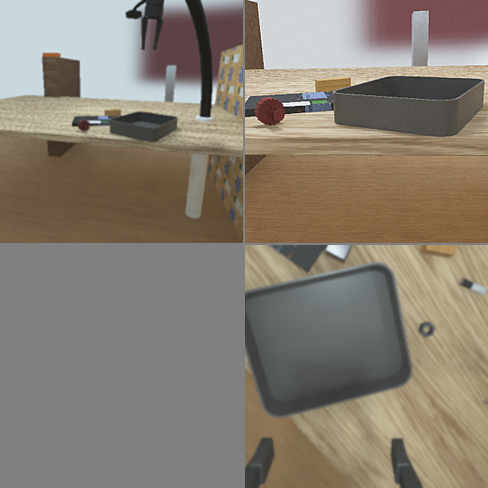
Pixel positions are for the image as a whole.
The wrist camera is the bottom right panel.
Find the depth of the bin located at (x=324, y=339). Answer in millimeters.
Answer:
474 millimeters
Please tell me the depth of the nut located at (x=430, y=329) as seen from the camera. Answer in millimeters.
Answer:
494 millimeters
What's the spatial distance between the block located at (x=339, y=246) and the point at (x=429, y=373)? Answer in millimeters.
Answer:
301 millimeters
